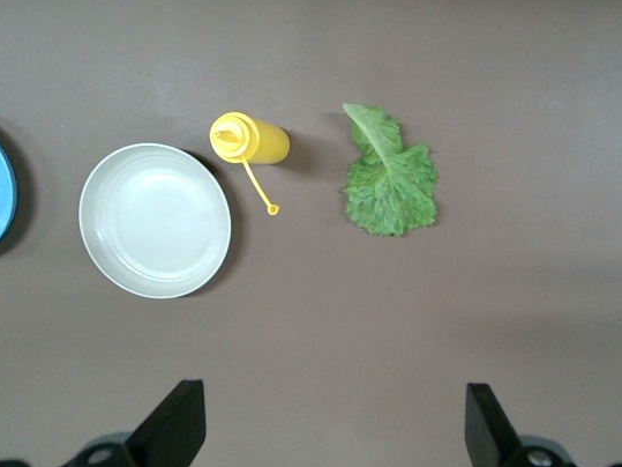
> If the green lettuce leaf is tapped gently on its left side as the camera sees it, so it shifts a bit, are the yellow squeeze bottle located at <241, 139> and the green lettuce leaf further apart or closer together afterwards?
further apart
> If the photo were cut vertically halfway between the green lettuce leaf and the yellow squeeze bottle located at <241, 139>, would the green lettuce leaf be on the right or left piece?
right
